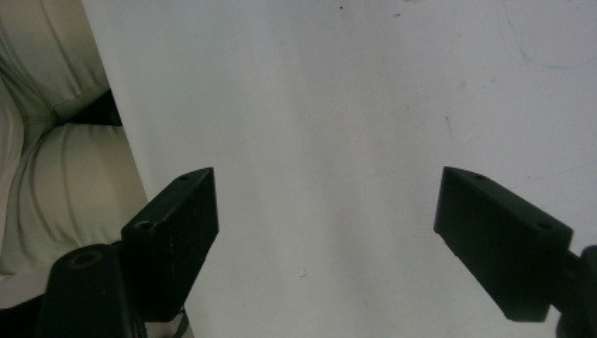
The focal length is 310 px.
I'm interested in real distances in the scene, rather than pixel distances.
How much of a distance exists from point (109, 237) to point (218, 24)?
29.9cm

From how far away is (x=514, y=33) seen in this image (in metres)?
0.218

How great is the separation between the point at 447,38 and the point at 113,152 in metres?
0.376

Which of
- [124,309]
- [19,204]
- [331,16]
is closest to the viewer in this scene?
[124,309]

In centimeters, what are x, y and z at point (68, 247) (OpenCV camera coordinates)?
(-27.6, 9.3, 36.6)

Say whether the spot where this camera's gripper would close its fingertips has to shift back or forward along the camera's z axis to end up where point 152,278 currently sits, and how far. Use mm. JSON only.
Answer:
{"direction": "back", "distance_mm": 43}

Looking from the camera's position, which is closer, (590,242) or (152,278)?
(152,278)

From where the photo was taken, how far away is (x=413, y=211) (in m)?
0.229

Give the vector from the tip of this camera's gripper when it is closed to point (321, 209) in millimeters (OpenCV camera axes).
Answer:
(10, 21, 119)

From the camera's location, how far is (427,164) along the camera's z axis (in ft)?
0.743

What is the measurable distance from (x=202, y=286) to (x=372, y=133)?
0.177 metres

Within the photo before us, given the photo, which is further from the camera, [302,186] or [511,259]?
[302,186]

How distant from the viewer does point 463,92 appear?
0.730 ft

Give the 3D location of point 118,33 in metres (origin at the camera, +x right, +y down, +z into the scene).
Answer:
(-0.136, -0.105, 0.232)

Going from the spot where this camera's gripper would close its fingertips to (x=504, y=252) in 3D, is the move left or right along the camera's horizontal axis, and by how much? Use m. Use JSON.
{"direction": "right", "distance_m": 0.041}

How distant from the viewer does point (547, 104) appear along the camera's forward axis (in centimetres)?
22.0

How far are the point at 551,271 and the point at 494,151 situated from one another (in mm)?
185

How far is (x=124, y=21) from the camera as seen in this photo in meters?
0.231

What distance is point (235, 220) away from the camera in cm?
23.5

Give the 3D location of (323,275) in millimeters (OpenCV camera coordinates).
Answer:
(20, 81, 235)

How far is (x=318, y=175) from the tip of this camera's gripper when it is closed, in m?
0.118

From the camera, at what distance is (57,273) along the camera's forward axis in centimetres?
6.1

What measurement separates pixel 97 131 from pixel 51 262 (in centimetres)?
16.9

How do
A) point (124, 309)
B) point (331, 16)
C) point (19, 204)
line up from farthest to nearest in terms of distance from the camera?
1. point (19, 204)
2. point (331, 16)
3. point (124, 309)

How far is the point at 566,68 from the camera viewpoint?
0.218 meters

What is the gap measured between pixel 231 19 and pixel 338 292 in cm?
22.2

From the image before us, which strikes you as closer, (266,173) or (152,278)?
(152,278)
